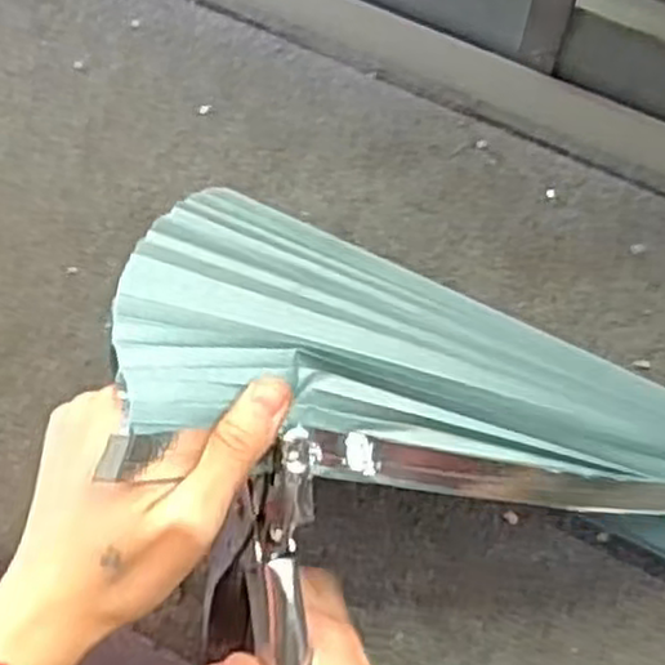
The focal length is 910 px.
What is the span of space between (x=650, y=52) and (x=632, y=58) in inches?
0.52

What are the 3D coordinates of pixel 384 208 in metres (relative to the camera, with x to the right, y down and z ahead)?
(0.032, -0.076, 0.551)

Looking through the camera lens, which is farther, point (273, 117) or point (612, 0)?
point (273, 117)

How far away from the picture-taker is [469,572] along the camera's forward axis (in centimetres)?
46.6

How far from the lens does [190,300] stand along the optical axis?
336mm

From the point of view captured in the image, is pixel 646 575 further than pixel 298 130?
No

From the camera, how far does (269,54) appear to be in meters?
0.593

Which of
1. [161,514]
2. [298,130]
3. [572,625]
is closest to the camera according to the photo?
[161,514]

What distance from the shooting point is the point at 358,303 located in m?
0.400

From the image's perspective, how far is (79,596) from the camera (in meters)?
0.299

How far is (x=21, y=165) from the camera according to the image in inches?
21.85

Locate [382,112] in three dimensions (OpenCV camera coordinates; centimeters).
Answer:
(3.2, -14.2, 57.6)

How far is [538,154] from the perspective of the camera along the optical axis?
1.852 ft

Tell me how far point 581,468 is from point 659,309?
7.76 inches

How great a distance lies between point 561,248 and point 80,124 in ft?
1.015

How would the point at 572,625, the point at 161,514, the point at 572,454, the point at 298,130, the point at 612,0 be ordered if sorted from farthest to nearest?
the point at 298,130 → the point at 612,0 → the point at 572,625 → the point at 572,454 → the point at 161,514

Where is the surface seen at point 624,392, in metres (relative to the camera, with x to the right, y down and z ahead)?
(0.132, 0.027, 0.412)

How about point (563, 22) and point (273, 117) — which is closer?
point (563, 22)

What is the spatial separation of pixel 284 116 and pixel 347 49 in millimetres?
66

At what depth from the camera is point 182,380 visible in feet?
1.004

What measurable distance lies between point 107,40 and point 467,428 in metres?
0.393

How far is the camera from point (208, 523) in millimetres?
299
